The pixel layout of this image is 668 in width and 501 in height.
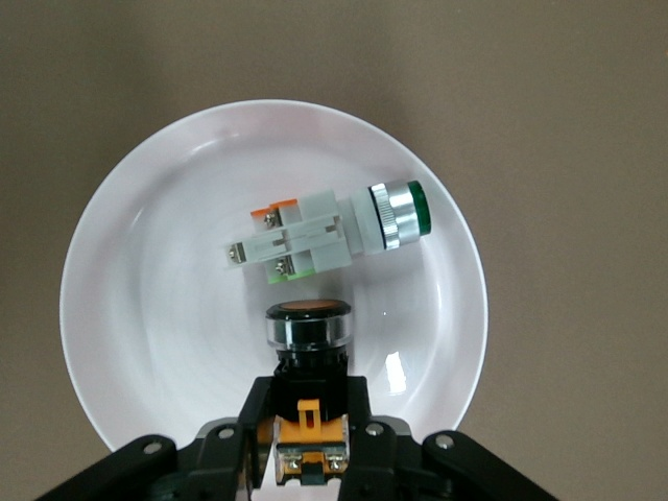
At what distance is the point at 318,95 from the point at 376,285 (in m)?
0.09

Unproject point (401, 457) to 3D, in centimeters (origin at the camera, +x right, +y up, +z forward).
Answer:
(1.8, -5.6, 11.0)

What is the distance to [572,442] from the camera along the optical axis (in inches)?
7.36

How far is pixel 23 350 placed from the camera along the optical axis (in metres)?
0.19

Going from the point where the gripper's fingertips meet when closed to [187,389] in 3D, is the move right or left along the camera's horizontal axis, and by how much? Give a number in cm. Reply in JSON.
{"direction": "left", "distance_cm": 6.0}

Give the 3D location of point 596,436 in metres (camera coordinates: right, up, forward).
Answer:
(0.121, -0.086, 0.186)

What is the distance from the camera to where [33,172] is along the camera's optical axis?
19.1 centimetres

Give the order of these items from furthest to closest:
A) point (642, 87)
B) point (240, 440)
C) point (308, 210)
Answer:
point (642, 87) > point (308, 210) > point (240, 440)

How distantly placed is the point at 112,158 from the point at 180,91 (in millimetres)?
45

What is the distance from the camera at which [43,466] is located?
196 mm

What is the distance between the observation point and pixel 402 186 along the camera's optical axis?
159 millimetres

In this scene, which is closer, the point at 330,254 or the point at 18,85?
the point at 330,254

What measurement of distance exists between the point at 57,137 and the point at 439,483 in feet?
0.70

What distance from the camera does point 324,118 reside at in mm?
170

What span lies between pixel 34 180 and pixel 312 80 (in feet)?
0.46

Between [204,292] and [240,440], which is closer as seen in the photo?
[240,440]

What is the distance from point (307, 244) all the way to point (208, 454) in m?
0.08

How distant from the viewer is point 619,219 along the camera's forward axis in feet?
0.60

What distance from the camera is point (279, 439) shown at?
0.15 metres

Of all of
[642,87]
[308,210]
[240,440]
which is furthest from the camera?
[642,87]

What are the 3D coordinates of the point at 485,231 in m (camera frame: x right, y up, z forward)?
(0.069, 0.010, 0.185)

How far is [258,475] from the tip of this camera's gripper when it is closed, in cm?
4.1

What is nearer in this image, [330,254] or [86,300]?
[330,254]

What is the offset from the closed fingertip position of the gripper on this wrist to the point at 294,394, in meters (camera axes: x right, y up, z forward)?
(-0.005, 0.007, -0.014)

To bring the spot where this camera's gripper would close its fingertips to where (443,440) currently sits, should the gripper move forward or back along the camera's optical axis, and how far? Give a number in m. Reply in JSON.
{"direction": "back", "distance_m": 0.056}

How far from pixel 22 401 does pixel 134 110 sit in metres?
0.15

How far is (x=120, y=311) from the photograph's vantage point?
18.9 cm
